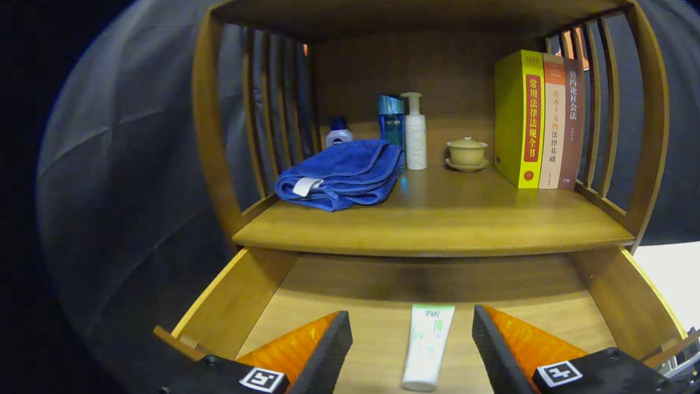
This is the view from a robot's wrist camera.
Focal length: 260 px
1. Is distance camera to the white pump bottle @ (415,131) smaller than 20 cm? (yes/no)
No
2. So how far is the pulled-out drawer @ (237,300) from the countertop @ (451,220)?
A straight line from the pulled-out drawer @ (237,300) to the countertop @ (451,220) would be 31.4 cm long.
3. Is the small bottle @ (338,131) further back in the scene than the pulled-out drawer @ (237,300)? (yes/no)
Yes
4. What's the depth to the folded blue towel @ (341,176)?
The folded blue towel @ (341,176) has a depth from the camera of 38.0 cm.
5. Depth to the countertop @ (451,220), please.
The distance between the lens and the countertop @ (451,220) is 30.1 cm.
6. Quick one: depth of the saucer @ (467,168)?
The picture puts the saucer @ (467,168) at a depth of 46.8 cm.
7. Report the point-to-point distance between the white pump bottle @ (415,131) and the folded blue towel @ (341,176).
Straight-line distance, the white pump bottle @ (415,131) to the folded blue towel @ (341,176): 22.2 cm.
